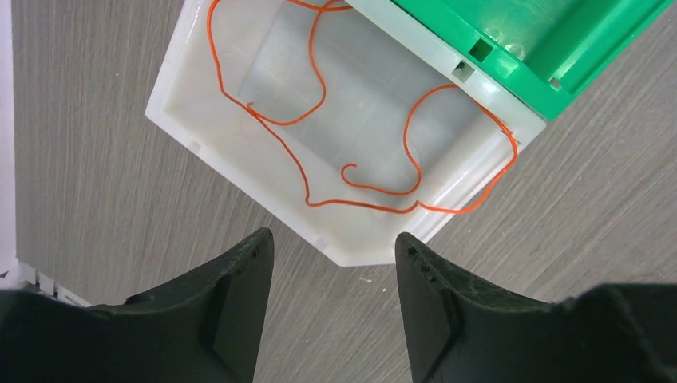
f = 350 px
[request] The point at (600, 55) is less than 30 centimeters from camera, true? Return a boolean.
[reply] True
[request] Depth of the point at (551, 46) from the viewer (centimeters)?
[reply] 17.9 centimeters
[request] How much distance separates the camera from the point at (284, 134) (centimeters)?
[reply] 25.5 centimeters
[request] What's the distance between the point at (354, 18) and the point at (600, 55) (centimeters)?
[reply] 13.3 centimeters
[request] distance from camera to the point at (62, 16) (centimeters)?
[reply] 27.4 centimeters
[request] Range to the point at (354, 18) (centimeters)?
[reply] 21.4 centimeters
